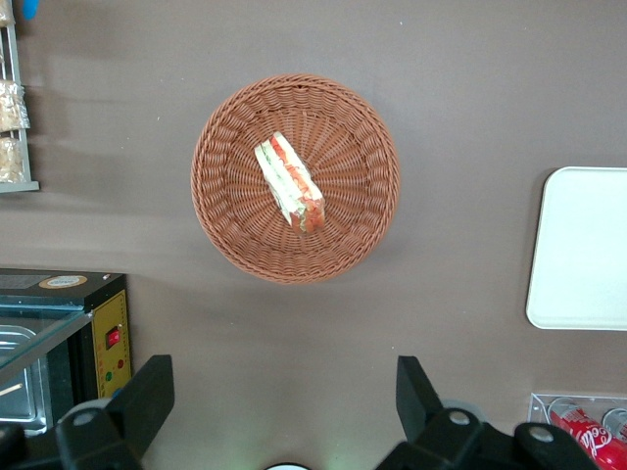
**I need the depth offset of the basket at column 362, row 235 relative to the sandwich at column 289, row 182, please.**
0.074 metres

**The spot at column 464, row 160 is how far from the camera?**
0.580 metres

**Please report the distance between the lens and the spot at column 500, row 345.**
0.643 metres

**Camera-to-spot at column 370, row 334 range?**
0.641 metres

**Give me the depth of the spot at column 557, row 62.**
0.550 metres

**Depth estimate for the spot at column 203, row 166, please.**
0.536 metres

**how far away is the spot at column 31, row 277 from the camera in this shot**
0.579 metres

